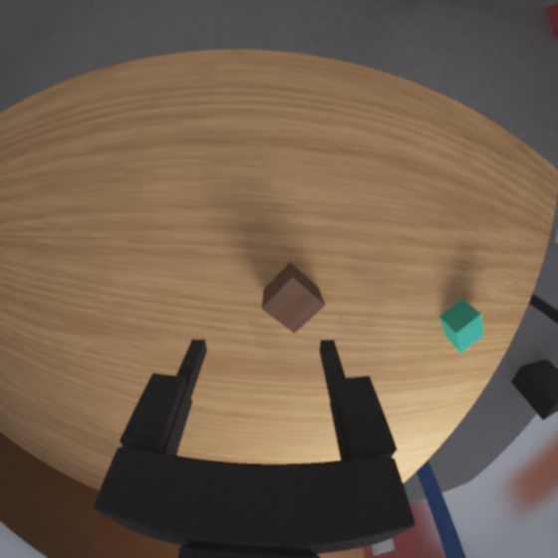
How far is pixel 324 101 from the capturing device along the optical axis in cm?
17.6

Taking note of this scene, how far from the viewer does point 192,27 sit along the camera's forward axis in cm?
68.6

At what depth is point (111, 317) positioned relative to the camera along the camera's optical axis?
251 mm

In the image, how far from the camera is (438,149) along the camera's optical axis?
0.19 m

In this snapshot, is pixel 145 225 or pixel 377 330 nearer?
pixel 145 225

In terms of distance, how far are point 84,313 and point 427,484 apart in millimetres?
1830

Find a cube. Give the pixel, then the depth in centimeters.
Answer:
[462, 325], 22.3 centimeters

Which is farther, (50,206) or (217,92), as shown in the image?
(50,206)

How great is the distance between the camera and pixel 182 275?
0.23 m

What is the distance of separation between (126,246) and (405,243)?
276 millimetres

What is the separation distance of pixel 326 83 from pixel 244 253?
0.563 feet

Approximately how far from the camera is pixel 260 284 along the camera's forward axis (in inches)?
9.38

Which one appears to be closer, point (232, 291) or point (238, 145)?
point (238, 145)

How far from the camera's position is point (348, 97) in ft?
0.57

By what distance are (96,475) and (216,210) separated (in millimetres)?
921

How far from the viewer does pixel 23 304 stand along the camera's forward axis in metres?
0.24

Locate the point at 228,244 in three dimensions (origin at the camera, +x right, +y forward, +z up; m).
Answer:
(-0.045, 0.223, 0.031)

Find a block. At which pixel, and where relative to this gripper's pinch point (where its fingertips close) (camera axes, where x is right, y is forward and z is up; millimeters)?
(292, 298), offset (22, 39, 29)

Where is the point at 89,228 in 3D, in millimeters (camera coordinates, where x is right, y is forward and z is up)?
(-200, 211, 53)
